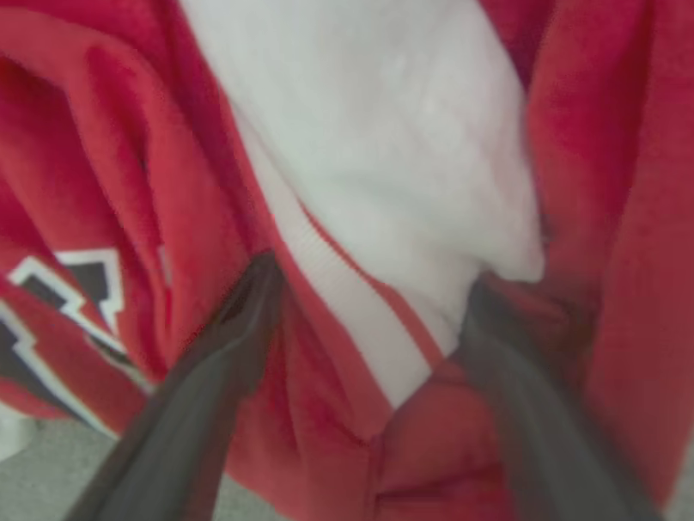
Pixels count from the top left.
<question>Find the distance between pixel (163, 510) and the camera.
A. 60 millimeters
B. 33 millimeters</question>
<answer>A</answer>
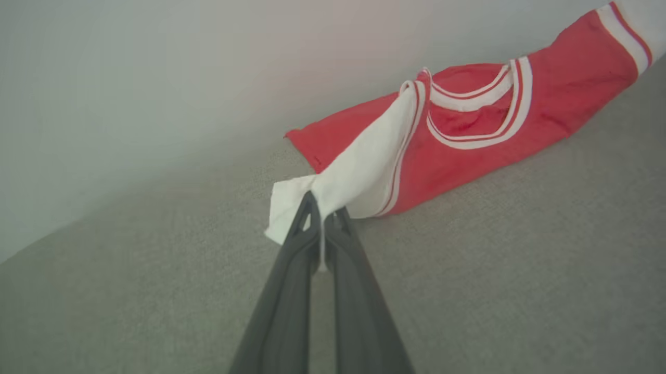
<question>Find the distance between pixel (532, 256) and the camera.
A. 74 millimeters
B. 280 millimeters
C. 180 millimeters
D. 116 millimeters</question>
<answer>C</answer>
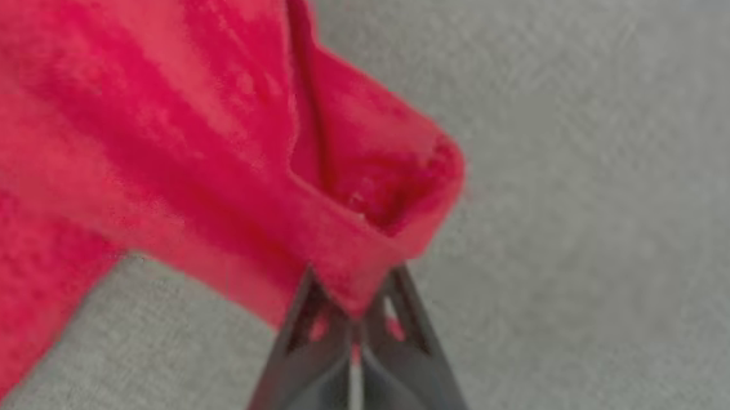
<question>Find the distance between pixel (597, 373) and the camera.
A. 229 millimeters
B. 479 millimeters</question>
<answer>A</answer>
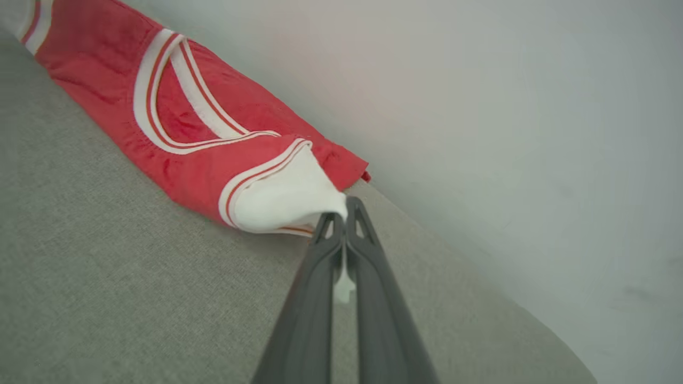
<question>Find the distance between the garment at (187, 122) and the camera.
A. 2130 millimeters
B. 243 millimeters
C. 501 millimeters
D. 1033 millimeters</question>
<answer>B</answer>
